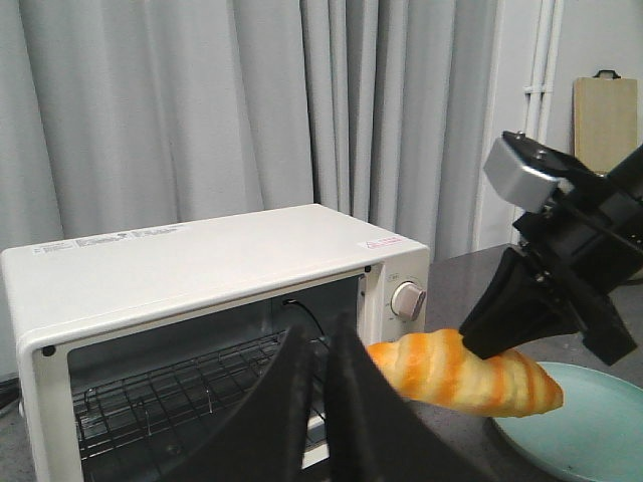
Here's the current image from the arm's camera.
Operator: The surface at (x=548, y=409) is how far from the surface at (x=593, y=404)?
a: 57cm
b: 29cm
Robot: b: 29cm
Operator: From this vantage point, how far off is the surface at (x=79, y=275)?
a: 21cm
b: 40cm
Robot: b: 40cm
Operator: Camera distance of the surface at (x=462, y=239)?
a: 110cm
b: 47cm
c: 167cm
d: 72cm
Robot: a: 110cm
